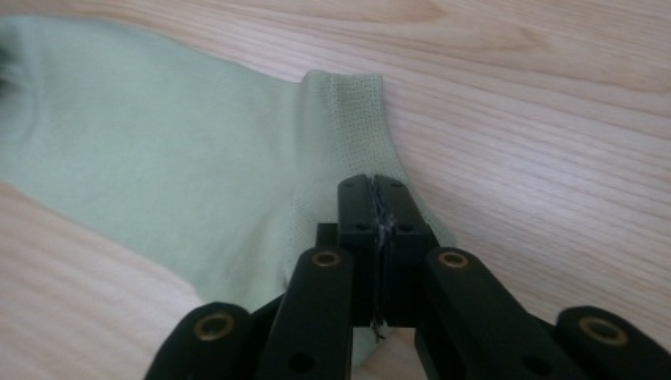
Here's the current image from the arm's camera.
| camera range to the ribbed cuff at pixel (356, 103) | 4.0 inches |
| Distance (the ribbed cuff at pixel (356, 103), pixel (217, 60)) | 2.4 inches |
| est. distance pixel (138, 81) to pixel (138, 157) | 1.1 inches |
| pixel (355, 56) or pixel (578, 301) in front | pixel (578, 301) |
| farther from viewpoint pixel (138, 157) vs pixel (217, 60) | pixel (217, 60) |
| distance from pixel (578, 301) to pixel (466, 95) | 3.0 inches |
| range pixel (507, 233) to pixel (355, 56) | 3.2 inches |
